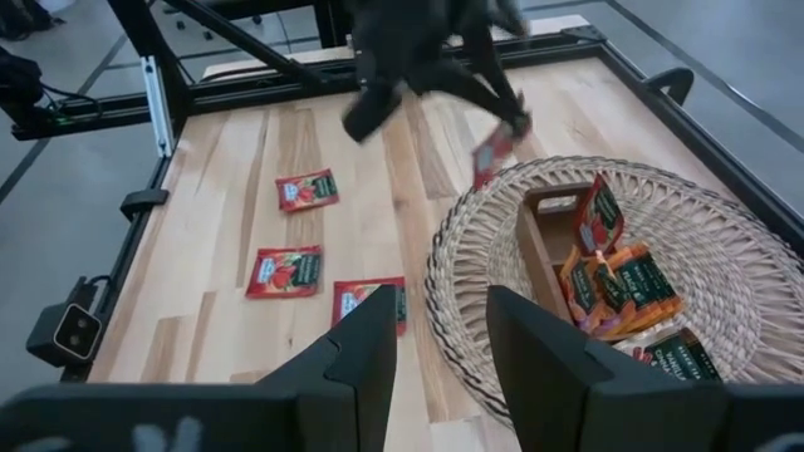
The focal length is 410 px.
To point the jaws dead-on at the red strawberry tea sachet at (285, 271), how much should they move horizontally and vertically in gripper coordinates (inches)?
5.5 in to the left, then 5.8 in down.
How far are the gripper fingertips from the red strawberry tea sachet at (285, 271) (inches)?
About 14.6 in.
